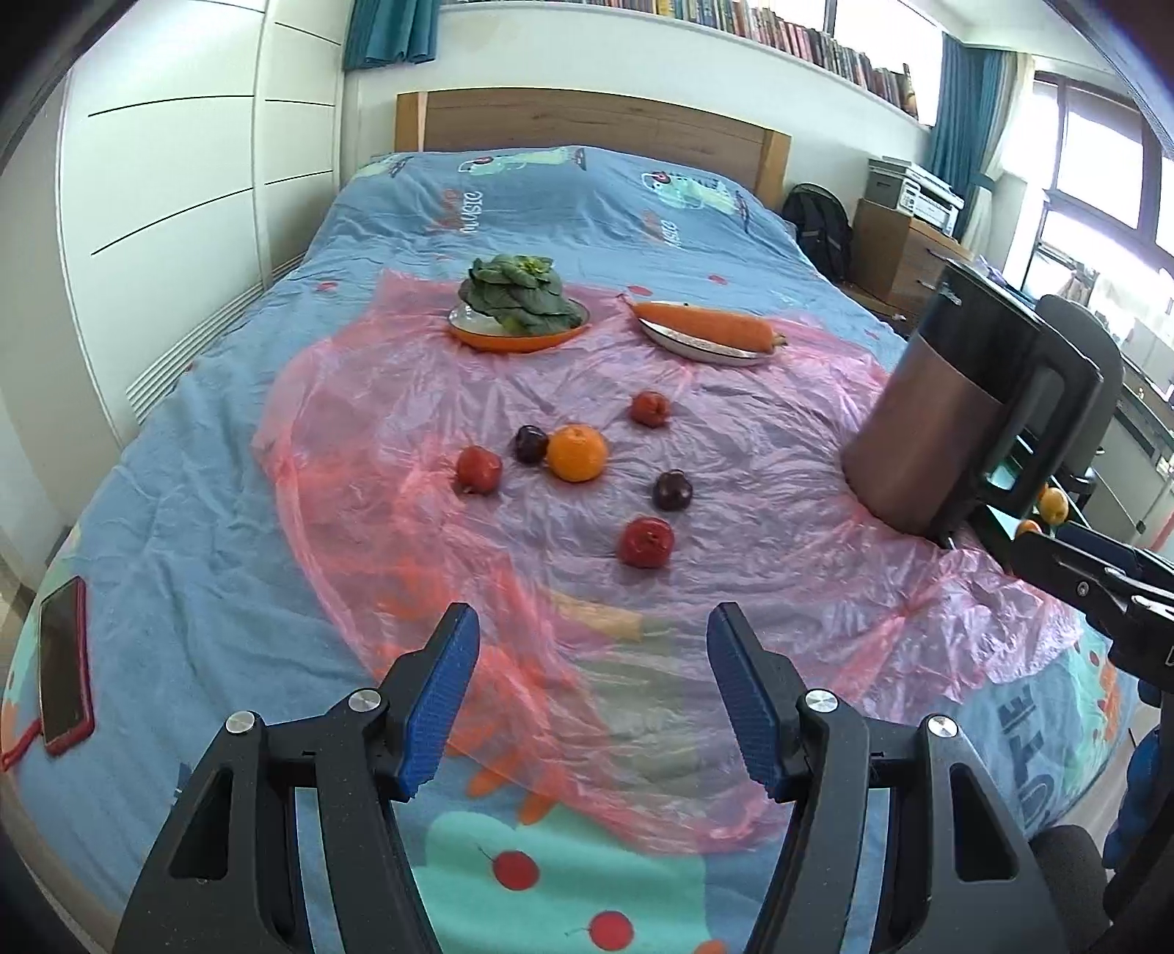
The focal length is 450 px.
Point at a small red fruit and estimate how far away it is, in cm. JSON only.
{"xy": [478, 468], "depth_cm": 30.3}
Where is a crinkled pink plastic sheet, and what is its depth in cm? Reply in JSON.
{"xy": [593, 700], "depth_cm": 21.3}
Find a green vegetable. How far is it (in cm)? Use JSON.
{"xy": [515, 289], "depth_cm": 46.3}
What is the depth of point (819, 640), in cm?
24.7
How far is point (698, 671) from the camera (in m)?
0.23
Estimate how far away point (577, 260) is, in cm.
78.4
